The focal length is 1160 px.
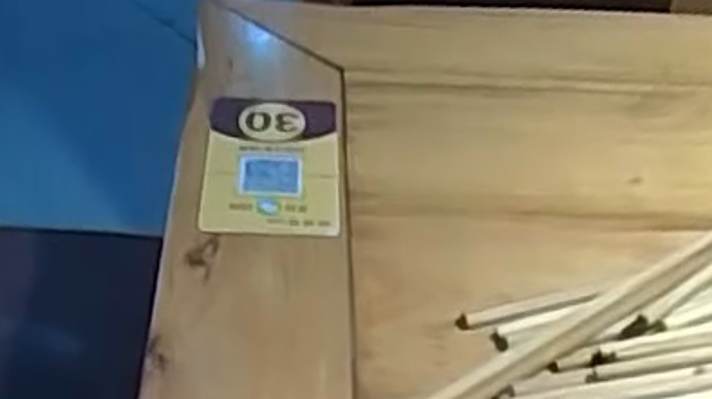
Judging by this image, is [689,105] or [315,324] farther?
[689,105]

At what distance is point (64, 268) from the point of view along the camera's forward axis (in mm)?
883

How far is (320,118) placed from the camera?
0.63 metres

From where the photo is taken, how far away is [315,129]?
628 mm

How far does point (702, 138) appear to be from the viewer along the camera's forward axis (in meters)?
0.65

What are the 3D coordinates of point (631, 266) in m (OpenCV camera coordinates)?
(0.129, 0.031, 0.553)

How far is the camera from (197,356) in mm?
492

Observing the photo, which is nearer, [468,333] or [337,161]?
[468,333]

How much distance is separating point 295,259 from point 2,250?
0.43 m

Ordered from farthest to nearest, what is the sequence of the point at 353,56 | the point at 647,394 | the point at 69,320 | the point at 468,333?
1. the point at 69,320
2. the point at 353,56
3. the point at 468,333
4. the point at 647,394

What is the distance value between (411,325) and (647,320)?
0.10m

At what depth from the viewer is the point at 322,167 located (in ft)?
1.96

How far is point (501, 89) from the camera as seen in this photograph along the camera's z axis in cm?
67.4

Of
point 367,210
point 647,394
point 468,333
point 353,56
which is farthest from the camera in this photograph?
point 353,56

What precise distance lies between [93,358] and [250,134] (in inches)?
10.72

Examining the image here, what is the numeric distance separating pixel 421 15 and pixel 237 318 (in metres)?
0.29

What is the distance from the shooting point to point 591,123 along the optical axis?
659mm

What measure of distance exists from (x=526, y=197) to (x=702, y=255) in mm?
90

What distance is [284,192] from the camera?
579 millimetres

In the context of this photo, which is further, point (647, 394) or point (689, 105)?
point (689, 105)

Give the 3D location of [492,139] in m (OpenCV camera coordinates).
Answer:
(0.074, -0.033, 0.638)

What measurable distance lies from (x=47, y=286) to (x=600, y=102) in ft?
1.43

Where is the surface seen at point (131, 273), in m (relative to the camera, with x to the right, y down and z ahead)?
(-0.169, 0.056, 0.861)
